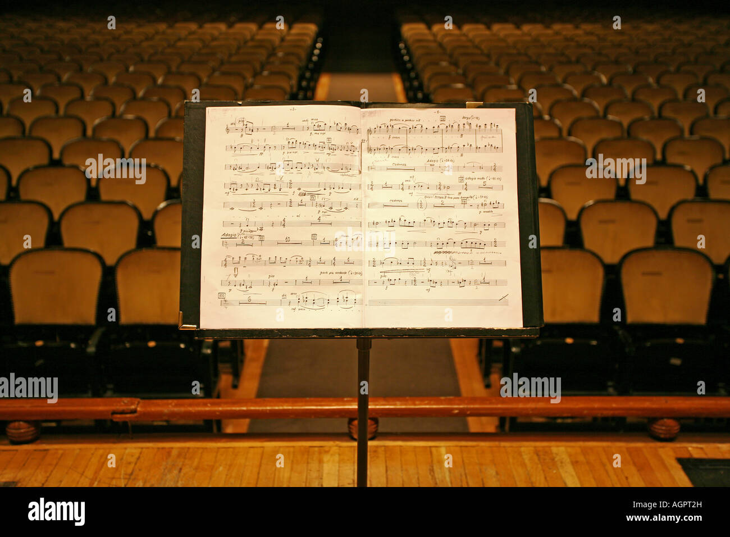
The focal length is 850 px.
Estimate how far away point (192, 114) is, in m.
1.21
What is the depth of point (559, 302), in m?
1.90
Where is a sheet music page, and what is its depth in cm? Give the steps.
Position in the image: (281, 218)
Edge pixels: (277, 328), (287, 104)
Apparent span = √((287 − 277)² + (328 − 104)²) = 224 px
Actual span ≈ 31.6 cm
Depth = focal length × actual span / apparent span = 850 × 31.6 / 224 = 119.9 cm
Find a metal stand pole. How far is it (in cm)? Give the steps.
Position in the image: (362, 406)
Edge pixels: (362, 485), (364, 337)
Apparent span = √((364 − 362)² + (485 − 337)²) = 148 px
Actual span ≈ 22.5 cm
Depth = focal length × actual span / apparent span = 850 × 22.5 / 148 = 129.2 cm
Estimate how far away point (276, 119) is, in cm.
120.6
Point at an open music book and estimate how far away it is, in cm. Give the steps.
Position in the image: (359, 218)
Edge pixels: (204, 216), (517, 218)
Apparent span = √((517 − 204)² + (218 − 216)²) = 313 px
Actual span ≈ 44.3 cm
Depth = focal length × actual span / apparent span = 850 × 44.3 / 313 = 120.3 cm
